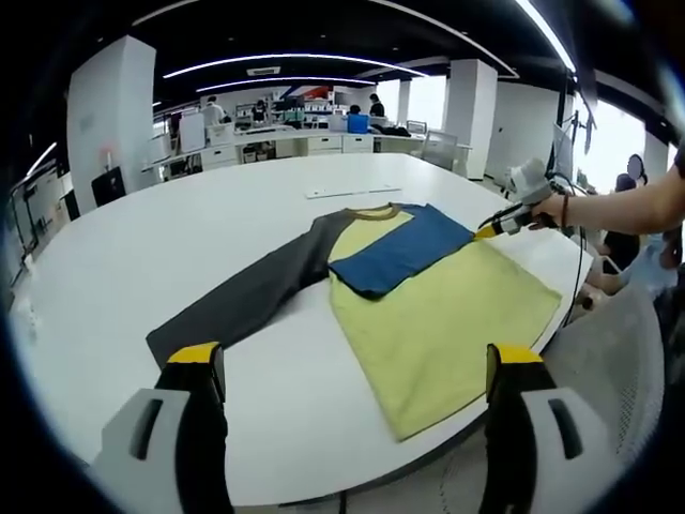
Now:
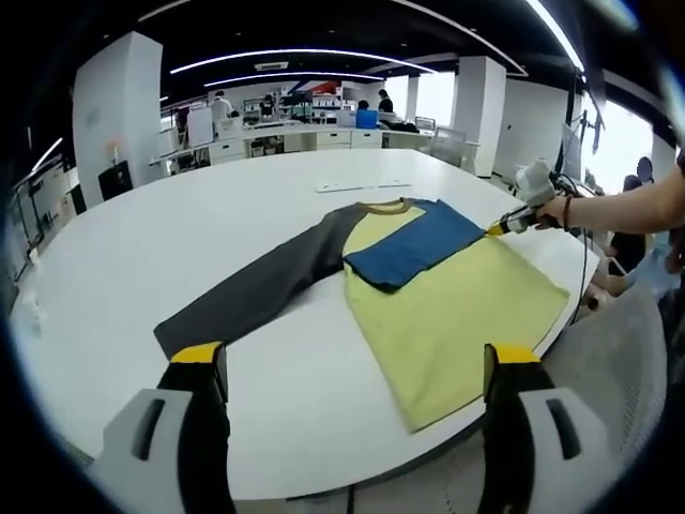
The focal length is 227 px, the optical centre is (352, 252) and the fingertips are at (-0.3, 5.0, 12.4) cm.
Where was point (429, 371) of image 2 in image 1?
[417, 378]
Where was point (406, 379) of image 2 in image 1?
[391, 387]
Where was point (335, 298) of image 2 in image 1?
[321, 306]
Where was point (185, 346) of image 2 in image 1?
[181, 347]
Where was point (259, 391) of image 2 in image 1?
[252, 397]
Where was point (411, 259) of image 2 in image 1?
[398, 265]
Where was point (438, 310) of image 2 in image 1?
[425, 315]
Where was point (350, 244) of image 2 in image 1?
[336, 251]
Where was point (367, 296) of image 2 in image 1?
[352, 303]
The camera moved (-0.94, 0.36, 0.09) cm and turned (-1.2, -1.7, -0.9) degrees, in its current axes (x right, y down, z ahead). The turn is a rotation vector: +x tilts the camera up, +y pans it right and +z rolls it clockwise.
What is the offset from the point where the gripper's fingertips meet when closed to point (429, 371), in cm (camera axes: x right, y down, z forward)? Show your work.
Match in image 1: (417, 378)
Lens distortion: too large to triangulate
Depth by eye ≈ 20.1 cm
Right of the camera ≈ 8.0 cm
Down from the camera ≈ 12.2 cm
From the fingertips = (right, down, depth) − fingertips = (8.0, 12.2, 20.1) − (-0.3, 5.0, 12.4) = (8.3, 7.2, 7.7) cm
If I closed now, would that point be between the fingertips? no
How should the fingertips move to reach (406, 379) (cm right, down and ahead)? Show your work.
Match in image 1: (391, 387)
Lens distortion: too large to triangulate
Depth by eye ≈ 19.5 cm
Right of the camera ≈ 5.3 cm
Down from the camera ≈ 12.6 cm
From the fingertips = (right, down, depth) − fingertips = (5.3, 12.6, 19.5) − (-0.3, 5.0, 12.4) = (5.6, 7.6, 7.1) cm
If I closed now, would that point be between the fingertips? no
